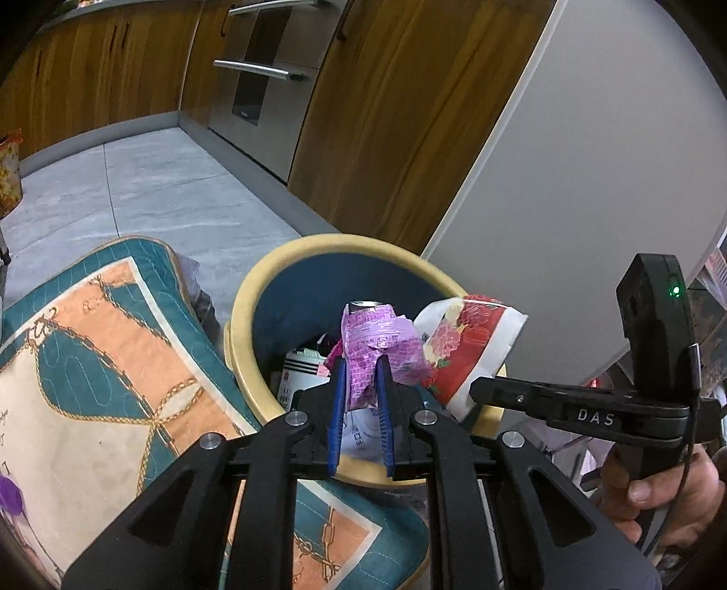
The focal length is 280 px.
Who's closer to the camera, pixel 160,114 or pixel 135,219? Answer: pixel 135,219
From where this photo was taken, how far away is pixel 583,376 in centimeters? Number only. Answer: 28.0
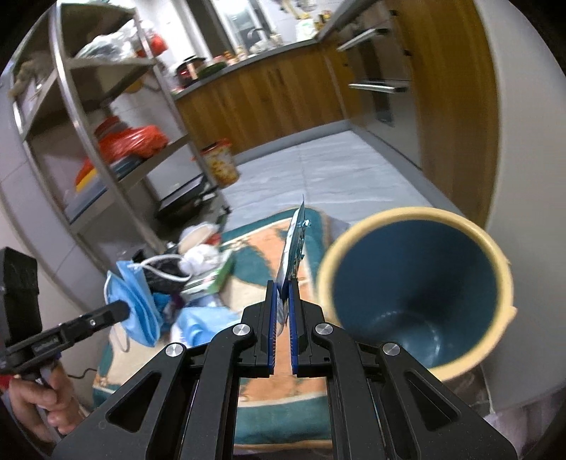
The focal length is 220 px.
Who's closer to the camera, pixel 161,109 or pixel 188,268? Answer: pixel 188,268
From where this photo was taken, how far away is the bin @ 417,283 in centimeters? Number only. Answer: 36.2
